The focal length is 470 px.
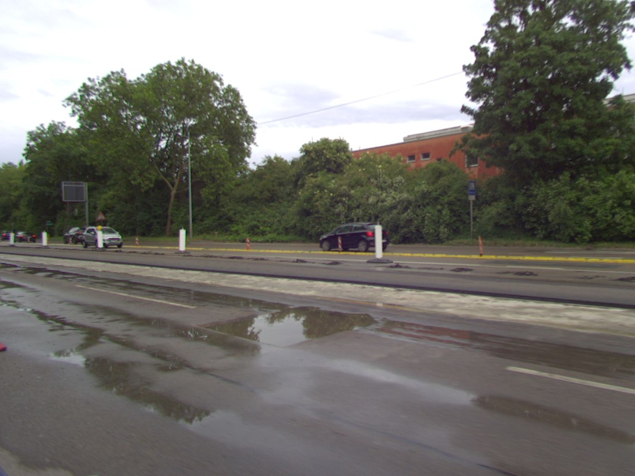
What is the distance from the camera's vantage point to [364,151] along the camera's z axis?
139 feet

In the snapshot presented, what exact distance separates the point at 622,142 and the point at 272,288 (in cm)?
1784

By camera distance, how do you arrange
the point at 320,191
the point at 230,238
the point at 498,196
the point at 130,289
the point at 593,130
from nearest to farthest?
the point at 130,289 → the point at 593,130 → the point at 498,196 → the point at 320,191 → the point at 230,238

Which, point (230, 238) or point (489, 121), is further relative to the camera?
point (230, 238)

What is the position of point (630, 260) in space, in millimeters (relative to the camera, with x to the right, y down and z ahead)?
(9395, 669, 13591)

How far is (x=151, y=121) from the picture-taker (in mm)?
46461

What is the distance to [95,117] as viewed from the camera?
149 feet

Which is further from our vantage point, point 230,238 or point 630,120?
point 230,238

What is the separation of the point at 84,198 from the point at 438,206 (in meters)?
51.9

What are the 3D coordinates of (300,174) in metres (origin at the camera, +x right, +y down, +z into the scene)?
(-1.40, -5.15, 39.87)

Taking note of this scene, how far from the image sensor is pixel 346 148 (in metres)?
38.9

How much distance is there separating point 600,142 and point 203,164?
1376 inches

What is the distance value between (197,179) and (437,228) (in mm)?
28357

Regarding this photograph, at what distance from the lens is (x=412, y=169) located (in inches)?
1502

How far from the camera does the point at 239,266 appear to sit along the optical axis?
16.5 meters

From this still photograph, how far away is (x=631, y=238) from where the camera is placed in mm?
20259

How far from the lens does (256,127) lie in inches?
2118

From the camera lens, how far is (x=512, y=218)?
77.4ft

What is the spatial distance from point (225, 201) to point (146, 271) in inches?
1085

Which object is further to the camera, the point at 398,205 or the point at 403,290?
the point at 398,205

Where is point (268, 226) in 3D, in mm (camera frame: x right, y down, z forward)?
(-3996, -982, 40294)

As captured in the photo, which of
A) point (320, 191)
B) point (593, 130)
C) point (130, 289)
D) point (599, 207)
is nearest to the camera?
point (130, 289)

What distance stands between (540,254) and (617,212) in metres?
4.69
